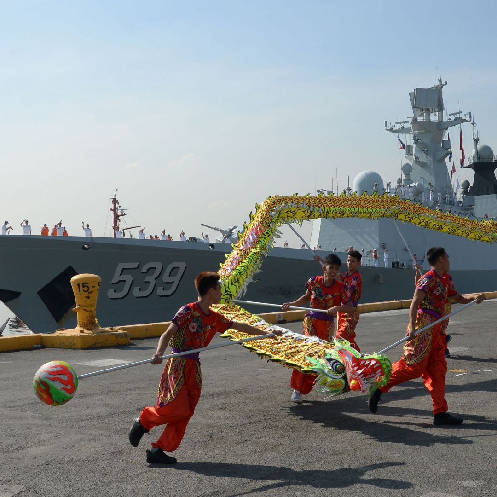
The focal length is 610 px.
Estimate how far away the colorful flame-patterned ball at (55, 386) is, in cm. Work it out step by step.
Edges: (32, 383), (78, 383)
Physical size: about 29.8 cm
Size in pixels = 78 - 32 = 46 px
Depth = focal length * physical size / size in pixels = 610 * 29.8 / 46 = 395.2 cm
